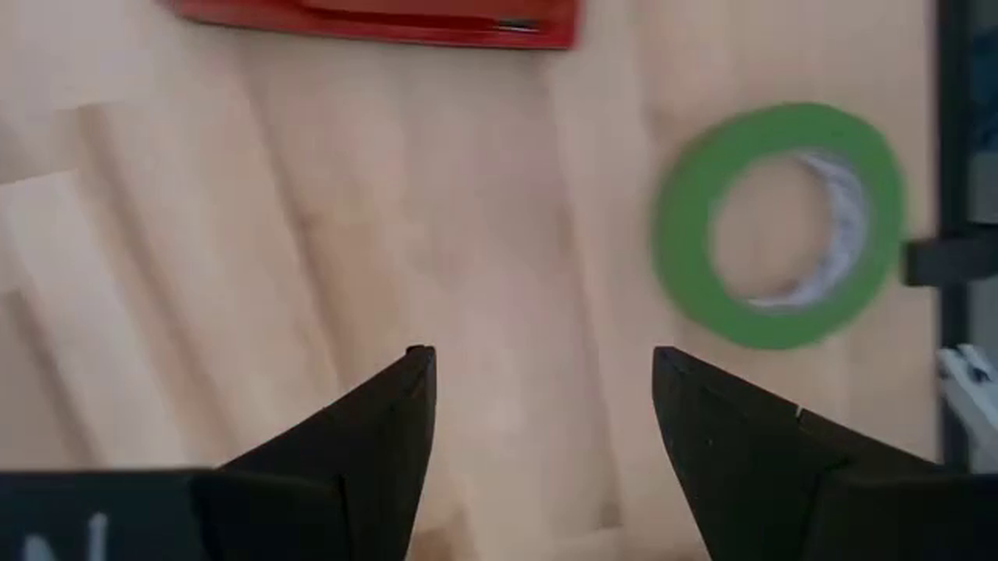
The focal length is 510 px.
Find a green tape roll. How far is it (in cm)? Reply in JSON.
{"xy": [808, 131], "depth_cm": 23.0}
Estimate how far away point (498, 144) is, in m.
0.250
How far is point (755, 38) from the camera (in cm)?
24.7
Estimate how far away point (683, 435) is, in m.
0.092
